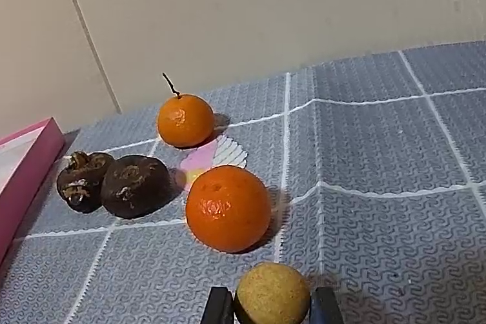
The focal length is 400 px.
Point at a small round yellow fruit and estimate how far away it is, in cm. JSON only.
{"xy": [273, 296], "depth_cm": 11.3}
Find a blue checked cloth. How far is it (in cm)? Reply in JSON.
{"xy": [481, 218], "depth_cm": 16.4}
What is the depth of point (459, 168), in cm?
19.4
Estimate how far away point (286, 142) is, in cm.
25.1
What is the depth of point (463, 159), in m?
0.200
